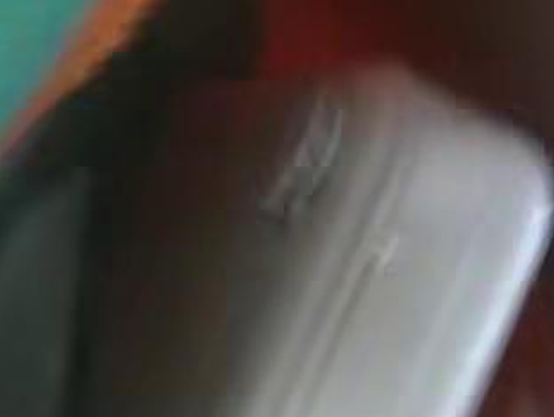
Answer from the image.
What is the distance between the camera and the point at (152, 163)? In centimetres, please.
Around 13.7 centimetres.

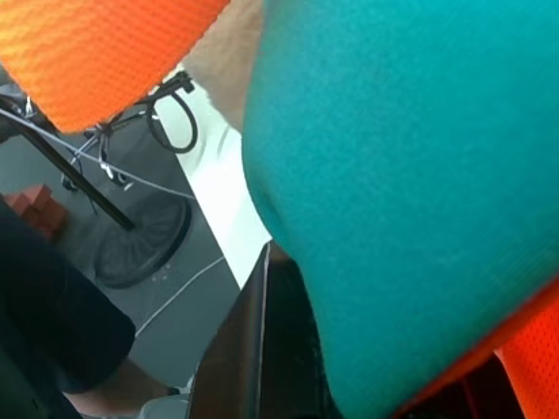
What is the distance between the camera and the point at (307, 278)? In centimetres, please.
Around 6.5 centimetres.

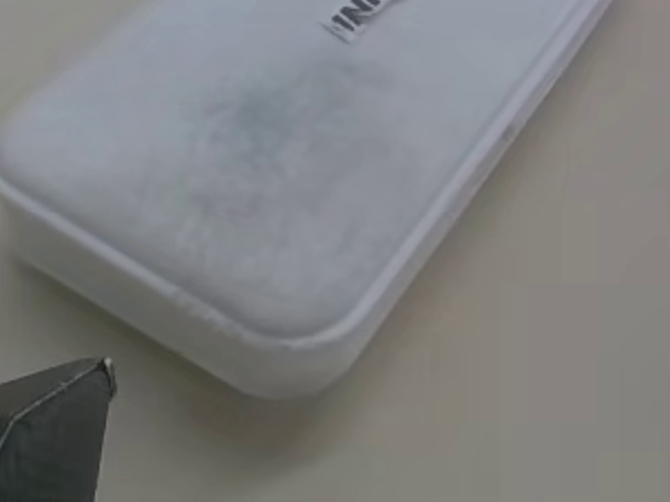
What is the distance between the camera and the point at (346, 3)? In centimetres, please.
Around 20.0 centimetres.

